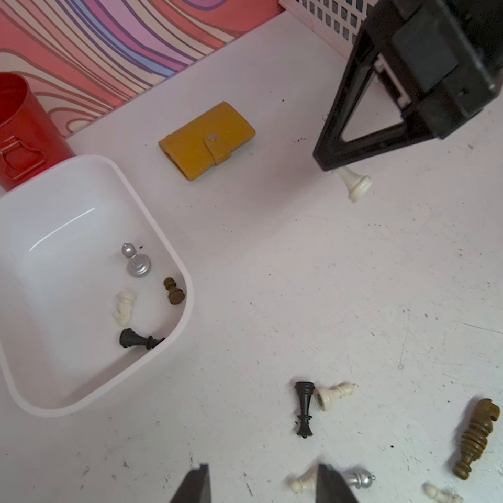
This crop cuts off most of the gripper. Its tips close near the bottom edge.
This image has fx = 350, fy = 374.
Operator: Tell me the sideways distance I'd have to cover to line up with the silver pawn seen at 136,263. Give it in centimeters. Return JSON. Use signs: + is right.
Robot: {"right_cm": -13.1}
